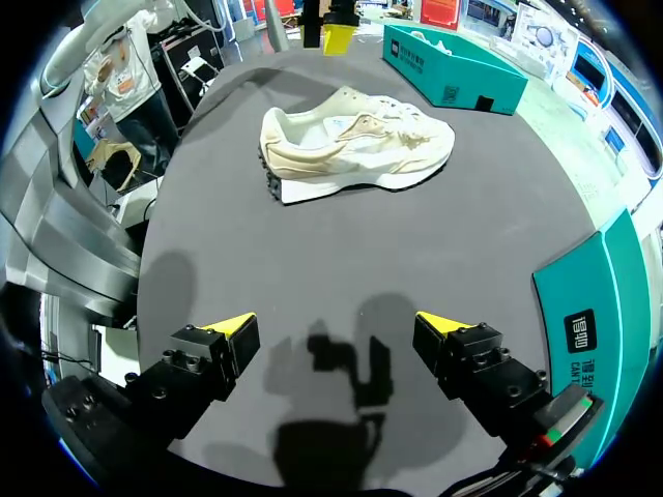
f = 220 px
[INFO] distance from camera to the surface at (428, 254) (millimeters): 254
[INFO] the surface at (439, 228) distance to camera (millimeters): 269
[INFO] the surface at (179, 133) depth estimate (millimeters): 1541
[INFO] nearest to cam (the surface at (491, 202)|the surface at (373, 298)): surface at (373, 298)
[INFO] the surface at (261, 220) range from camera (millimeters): 290
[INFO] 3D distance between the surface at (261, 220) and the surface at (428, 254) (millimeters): 224
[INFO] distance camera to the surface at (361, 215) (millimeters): 283
